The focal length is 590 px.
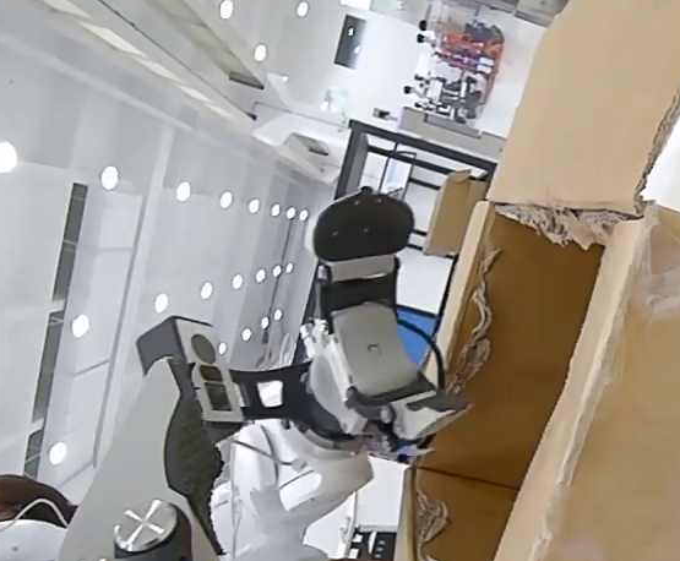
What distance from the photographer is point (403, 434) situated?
0.33m

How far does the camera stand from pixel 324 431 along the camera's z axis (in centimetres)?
39.1

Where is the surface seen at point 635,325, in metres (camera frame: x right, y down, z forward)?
(0.082, 0.013, 0.156)

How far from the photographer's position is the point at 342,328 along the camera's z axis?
0.34m

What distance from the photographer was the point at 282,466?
45.1cm

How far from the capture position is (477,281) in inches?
17.70

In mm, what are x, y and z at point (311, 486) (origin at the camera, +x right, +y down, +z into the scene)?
(-25, 154, 442)

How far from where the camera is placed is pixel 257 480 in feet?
1.56

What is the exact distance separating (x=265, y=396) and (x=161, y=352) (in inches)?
3.23

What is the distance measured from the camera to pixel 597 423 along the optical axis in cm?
16.1

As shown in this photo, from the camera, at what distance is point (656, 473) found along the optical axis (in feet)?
0.53

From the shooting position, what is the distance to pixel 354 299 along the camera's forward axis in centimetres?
35.0

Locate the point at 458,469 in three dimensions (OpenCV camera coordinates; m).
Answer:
(0.091, 0.159, 0.474)
